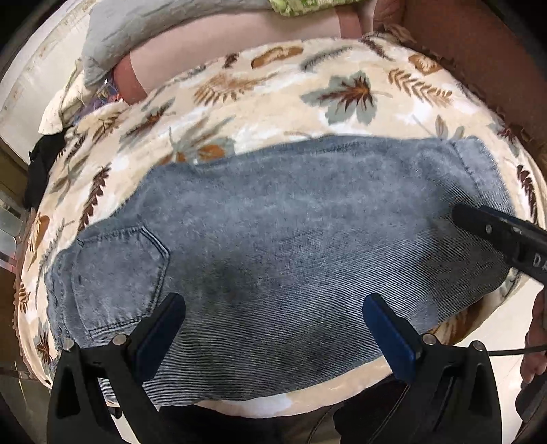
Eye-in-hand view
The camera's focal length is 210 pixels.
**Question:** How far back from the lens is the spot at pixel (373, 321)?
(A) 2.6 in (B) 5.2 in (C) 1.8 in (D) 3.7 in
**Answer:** (D) 3.7 in

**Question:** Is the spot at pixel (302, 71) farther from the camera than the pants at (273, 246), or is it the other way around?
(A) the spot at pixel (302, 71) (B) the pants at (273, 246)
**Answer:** (A) the spot at pixel (302, 71)

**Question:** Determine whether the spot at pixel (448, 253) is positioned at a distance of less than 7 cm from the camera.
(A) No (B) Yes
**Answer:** (A) No

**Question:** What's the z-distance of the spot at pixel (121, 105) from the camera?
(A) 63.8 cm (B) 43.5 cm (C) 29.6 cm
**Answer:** (B) 43.5 cm

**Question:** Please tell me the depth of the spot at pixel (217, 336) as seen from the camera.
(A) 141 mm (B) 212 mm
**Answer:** (A) 141 mm

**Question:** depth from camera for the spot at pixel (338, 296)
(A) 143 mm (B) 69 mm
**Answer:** (A) 143 mm

